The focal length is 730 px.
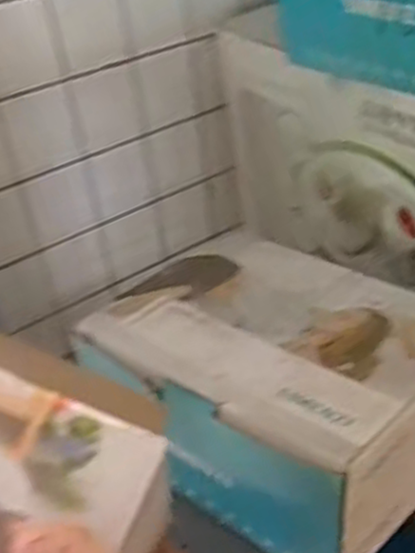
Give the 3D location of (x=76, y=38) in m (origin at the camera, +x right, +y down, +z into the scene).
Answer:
(-0.088, -0.160, 0.550)

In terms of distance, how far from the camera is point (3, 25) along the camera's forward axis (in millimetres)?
514

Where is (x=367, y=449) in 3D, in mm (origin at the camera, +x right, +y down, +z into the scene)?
(75, 82, 333)

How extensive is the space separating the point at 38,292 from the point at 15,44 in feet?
0.58

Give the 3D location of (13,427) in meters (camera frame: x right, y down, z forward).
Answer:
(-0.070, 0.056, 0.270)

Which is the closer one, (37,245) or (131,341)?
(131,341)

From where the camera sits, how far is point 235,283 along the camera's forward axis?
47.0 centimetres

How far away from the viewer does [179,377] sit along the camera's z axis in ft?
1.28

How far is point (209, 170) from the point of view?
0.67 m

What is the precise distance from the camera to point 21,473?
10.34 inches

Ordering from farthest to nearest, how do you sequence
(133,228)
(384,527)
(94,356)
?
(133,228) → (94,356) → (384,527)

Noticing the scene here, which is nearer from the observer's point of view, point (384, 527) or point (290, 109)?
point (384, 527)

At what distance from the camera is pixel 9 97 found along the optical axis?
0.53m

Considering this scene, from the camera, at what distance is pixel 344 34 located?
0.45m

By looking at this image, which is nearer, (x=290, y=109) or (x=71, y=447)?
(x=71, y=447)

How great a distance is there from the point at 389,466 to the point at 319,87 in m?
0.28

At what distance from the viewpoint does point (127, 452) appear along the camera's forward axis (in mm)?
271

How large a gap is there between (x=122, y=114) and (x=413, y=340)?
30.7 cm

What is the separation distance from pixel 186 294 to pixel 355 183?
16.2cm

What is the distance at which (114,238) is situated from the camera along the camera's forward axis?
2.041 feet

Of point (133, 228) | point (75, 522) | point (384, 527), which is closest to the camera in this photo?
point (75, 522)

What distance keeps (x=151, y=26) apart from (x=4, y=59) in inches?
4.64

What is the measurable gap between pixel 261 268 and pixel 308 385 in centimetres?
12.4
